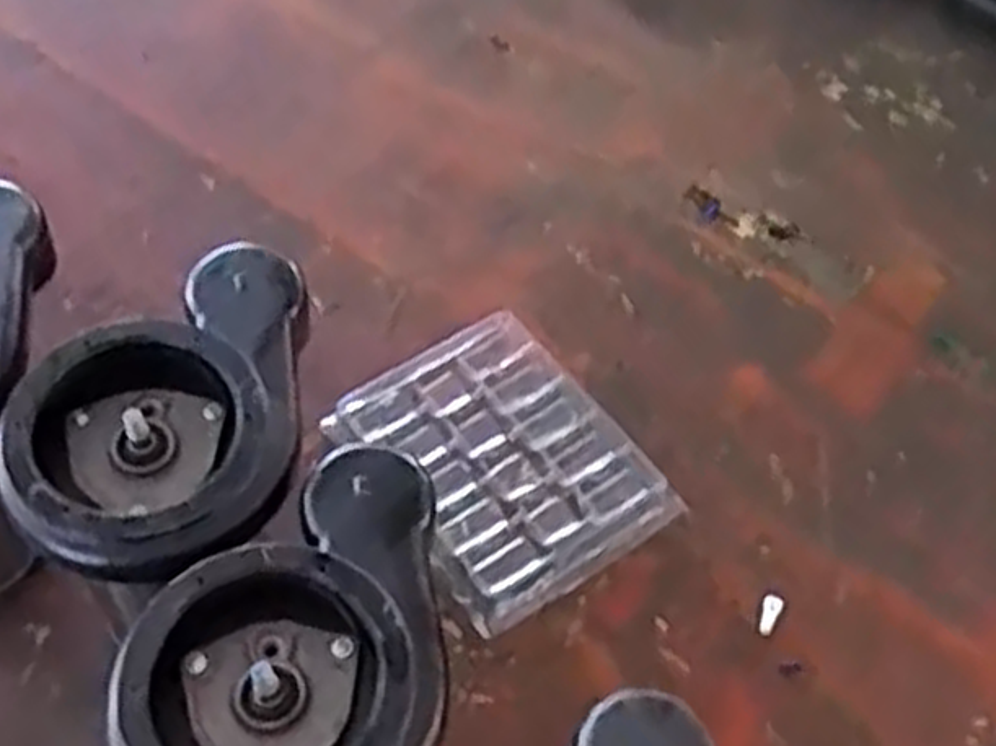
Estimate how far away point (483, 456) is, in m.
0.713
